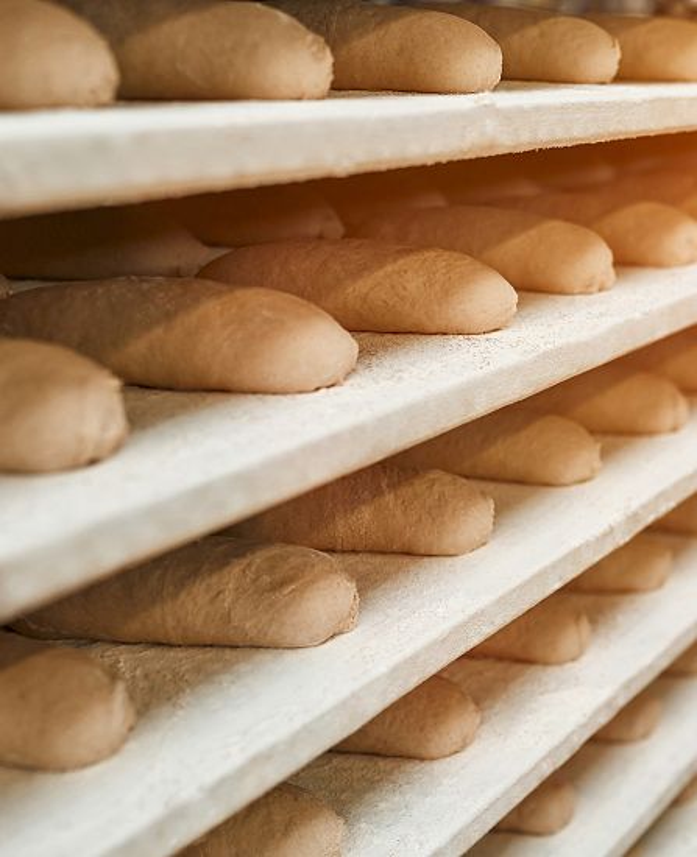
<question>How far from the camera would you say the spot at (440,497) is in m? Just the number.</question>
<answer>1.62</answer>
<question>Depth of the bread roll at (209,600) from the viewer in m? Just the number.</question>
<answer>1.44</answer>
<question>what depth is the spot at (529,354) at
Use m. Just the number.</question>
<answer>1.53</answer>
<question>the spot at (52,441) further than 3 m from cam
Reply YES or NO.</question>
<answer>NO.</answer>
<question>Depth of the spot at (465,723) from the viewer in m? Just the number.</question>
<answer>1.61</answer>
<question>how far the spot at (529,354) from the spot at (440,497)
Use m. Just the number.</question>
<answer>0.15</answer>
